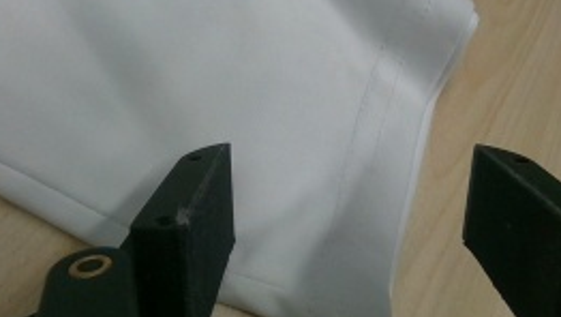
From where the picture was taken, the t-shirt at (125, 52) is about 11.7 cm away.
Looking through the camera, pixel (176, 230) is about 6.7 cm away.
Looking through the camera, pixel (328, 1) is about 15.0 cm away.
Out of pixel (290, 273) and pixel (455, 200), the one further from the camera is pixel (455, 200).
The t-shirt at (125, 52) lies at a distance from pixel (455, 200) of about 10.3 cm.
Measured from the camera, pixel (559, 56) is 18.9 cm away.
